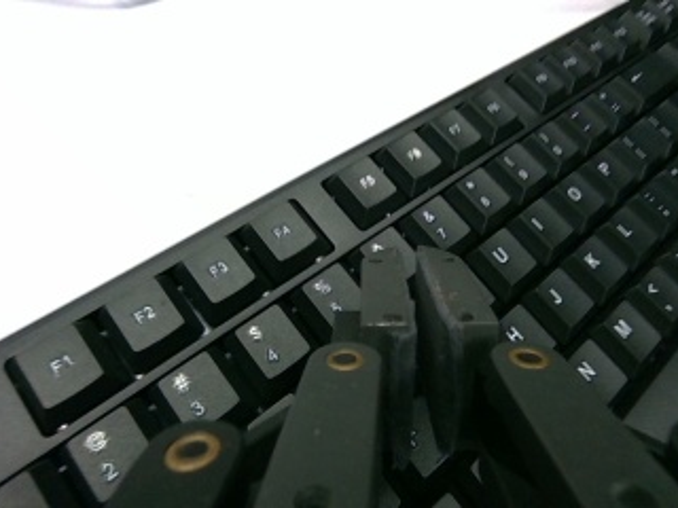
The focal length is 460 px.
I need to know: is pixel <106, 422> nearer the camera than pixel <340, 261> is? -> yes
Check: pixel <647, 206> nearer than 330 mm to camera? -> yes
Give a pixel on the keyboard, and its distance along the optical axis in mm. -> <600, 191>, 140 mm
